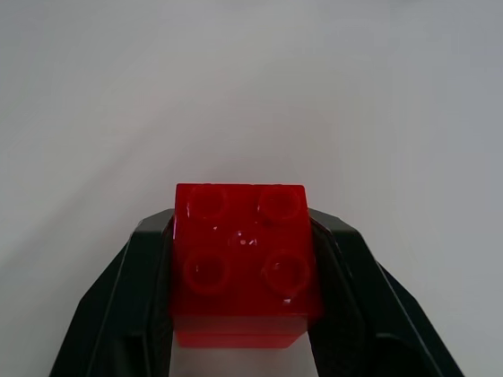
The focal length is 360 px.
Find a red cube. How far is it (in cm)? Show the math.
Position in the image: (243, 260)
Opposite edges: (172, 265), (315, 265)
Apparent span = 315 - 172 = 143 px
True span ≈ 3.0 cm
Distance = focal length * true span / apparent span = 360 * 3.0 / 143 = 7.6 cm
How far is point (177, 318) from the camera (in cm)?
7.2
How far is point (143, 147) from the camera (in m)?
0.135
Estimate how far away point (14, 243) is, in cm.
11.6
